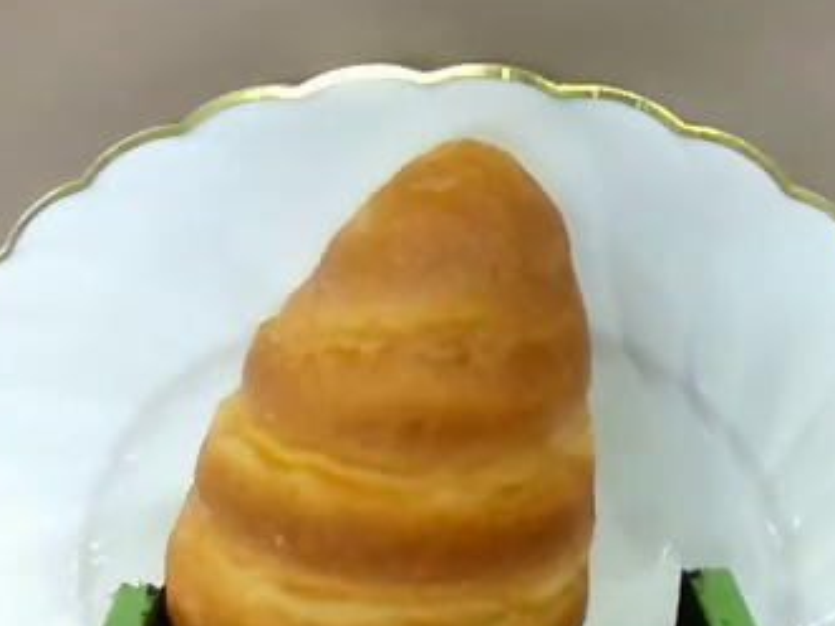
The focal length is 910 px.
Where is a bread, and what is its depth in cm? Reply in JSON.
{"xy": [397, 485], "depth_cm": 11.9}
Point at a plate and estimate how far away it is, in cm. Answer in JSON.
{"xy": [785, 407], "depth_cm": 14.3}
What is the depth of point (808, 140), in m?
0.14
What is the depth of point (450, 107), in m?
0.13
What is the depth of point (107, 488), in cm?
16.4
